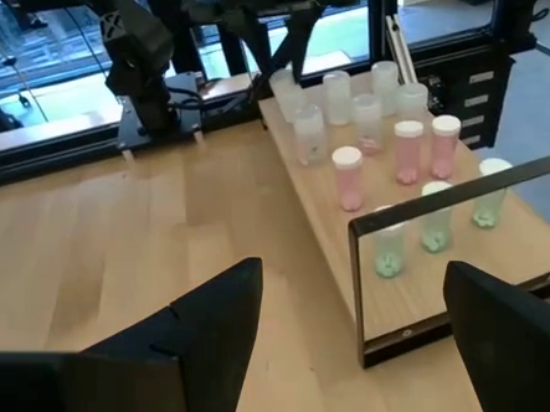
### If I'm looking through this camera, how far away is pixel [540, 119]? Round it.
about 74in

### What distance separates pixel [442, 241] from the camera? Round it.
about 13in

### At what distance from the camera does pixel [32, 143] appear? Round it.
about 27in

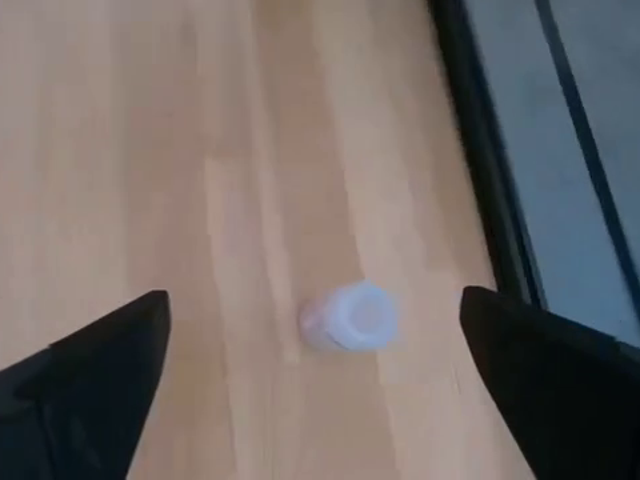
### If I'm looking through this camera, how far away is pixel [48, 267]? Round it.
about 9in

### What distance separates pixel [387, 319] from the camera? Round it.
about 8in

### At what distance from the camera does pixel [432, 220] appear? Round it.
about 12in

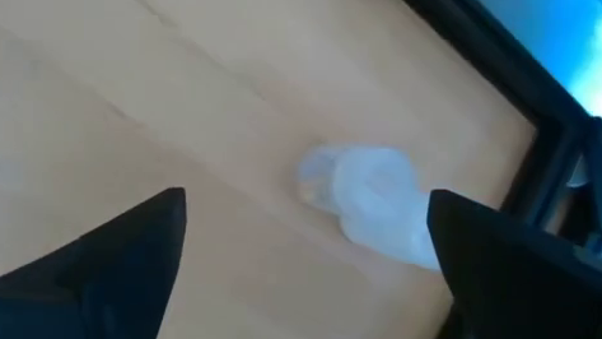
### If I'm looking through this camera, how far away is pixel [220, 56]? Round it.
about 8in

### What distance separates pixel [215, 108] from the camera? Round it.
about 8in

### At what distance from the camera does pixel [149, 143] appear? Round it.
about 8in

